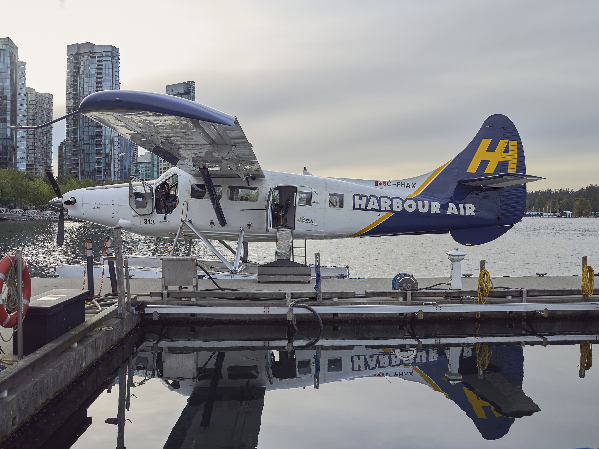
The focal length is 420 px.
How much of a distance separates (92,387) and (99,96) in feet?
13.3

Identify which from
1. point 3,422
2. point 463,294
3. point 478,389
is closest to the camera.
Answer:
point 3,422

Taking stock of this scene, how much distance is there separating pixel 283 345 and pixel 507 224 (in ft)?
21.5

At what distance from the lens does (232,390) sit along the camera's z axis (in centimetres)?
532

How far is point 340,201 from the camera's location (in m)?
9.84

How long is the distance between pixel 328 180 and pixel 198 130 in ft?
12.1

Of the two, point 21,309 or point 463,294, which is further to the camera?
point 463,294

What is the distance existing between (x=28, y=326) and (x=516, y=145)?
34.7 feet

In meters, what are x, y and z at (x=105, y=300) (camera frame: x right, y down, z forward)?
(-3.24, 1.26, 6.87)

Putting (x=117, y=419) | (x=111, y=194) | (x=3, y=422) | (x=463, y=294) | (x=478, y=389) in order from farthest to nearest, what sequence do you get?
(x=111, y=194) > (x=463, y=294) > (x=478, y=389) > (x=117, y=419) > (x=3, y=422)

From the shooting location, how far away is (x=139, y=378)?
218 inches

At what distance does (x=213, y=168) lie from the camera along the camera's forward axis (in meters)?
9.14

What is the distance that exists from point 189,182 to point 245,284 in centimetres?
280

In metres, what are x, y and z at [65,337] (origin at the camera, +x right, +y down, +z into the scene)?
(-2.70, 1.30, 4.75)

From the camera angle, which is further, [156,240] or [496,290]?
[156,240]

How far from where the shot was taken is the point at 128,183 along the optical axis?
9625mm

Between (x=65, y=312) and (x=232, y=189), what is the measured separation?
5.26m

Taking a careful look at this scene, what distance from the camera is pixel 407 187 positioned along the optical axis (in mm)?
10286

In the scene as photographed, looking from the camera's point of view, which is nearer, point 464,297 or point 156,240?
point 464,297

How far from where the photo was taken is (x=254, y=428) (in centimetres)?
438

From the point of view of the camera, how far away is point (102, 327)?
18.7ft

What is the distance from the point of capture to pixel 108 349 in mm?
5702

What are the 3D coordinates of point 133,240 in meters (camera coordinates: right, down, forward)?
(-13.25, 1.29, 32.90)
